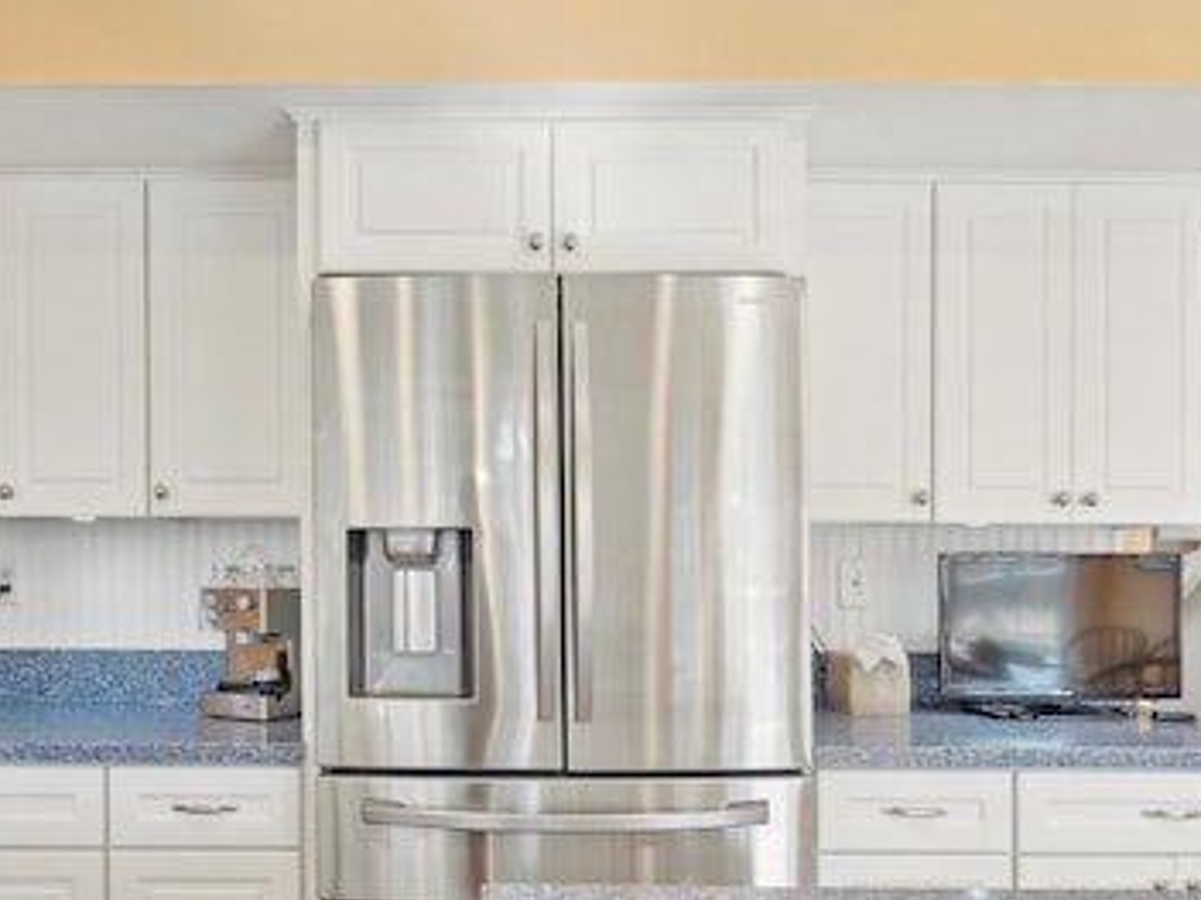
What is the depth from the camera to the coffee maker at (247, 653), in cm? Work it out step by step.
Edges: (250, 585), (250, 722)
True size parallel to the image plane ≈ 32.6 cm
Apparent size = 722 - 585 = 137 px
Focal length ≈ 1170 px
Depth = focal length × true size / apparent size = 1170 × 32.6 / 137 = 278.4 cm
